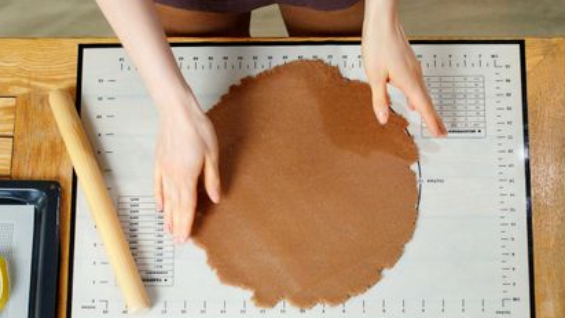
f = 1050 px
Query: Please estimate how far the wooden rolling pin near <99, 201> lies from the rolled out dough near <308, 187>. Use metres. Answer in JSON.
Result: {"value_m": 0.27}
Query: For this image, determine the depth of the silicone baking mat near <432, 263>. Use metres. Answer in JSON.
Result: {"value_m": 1.39}
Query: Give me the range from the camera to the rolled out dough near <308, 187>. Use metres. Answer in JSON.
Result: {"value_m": 1.39}
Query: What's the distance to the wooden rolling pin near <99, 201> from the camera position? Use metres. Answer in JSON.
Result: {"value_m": 1.38}
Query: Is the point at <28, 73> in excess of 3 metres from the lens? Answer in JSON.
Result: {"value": false}
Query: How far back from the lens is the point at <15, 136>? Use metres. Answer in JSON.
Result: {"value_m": 1.43}
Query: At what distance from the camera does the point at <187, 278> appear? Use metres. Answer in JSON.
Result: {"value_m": 1.39}
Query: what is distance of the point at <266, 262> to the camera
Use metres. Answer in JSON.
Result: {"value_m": 1.38}
